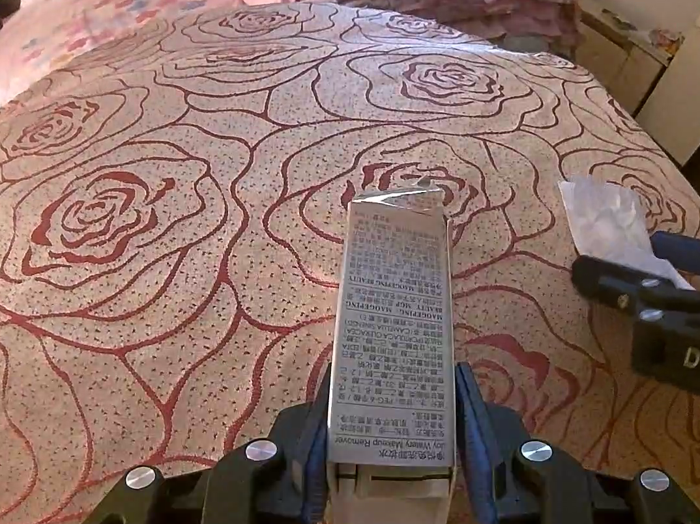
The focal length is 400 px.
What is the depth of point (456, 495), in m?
0.115
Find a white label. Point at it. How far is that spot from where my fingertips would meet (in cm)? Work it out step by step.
Where the fingertips would meet: pixel (393, 383), depth: about 13.1 cm
White label: pixel (393, 344), depth: about 10.2 cm
Forward = object depth - fingertip depth = 10.2 - 13.1 = -2.9 cm
Right of the fingertips: about 0.0 cm
Down from the fingertips: about -1.8 cm
Total distance = sqrt(forward^2 + right^2 + down^2) = sqrt((-2.9)^2 + 0.0^2 + (-1.8)^2) = 3.4 cm
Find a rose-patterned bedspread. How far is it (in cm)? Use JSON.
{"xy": [107, 282], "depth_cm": 12.8}
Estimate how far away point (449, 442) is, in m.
0.091
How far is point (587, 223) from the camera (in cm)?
18.6
